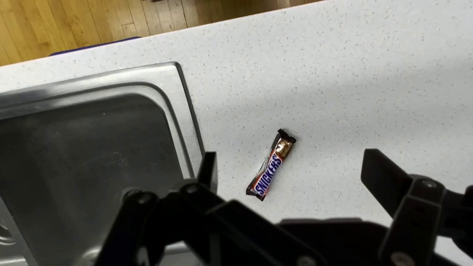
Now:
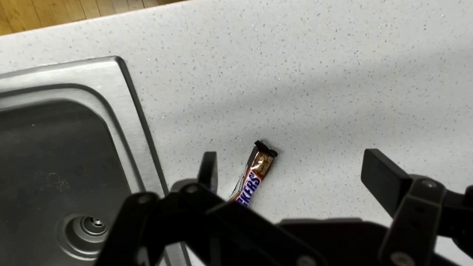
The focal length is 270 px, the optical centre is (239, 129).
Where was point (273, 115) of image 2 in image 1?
[293, 109]
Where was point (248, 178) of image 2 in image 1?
[272, 159]
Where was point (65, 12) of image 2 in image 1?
[116, 17]
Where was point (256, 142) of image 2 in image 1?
[279, 130]
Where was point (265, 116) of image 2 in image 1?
[287, 109]
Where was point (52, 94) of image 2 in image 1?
[127, 89]
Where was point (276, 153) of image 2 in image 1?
[295, 140]
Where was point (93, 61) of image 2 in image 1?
[158, 65]
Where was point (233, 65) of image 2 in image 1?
[262, 69]
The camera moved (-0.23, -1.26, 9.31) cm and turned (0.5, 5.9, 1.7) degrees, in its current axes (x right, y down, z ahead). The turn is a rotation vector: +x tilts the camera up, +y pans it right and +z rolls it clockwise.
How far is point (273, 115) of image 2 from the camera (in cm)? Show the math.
In image 1: (293, 109)
Lens distortion: small
Corrected for the turn = (293, 109) rotated by (-0.5, -5.9, -1.7) degrees = (264, 110)
Parallax in x = 264 - 273 = -9 px, too small to triangulate
Depth ≈ 34.6 cm
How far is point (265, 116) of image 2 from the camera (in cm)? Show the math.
In image 1: (287, 109)
Lens distortion: small
Corrected for the turn = (287, 109) rotated by (-0.5, -5.9, -1.7) degrees = (258, 111)
Parallax in x = 258 - 265 = -7 px, too small to triangulate
Depth ≈ 34.6 cm
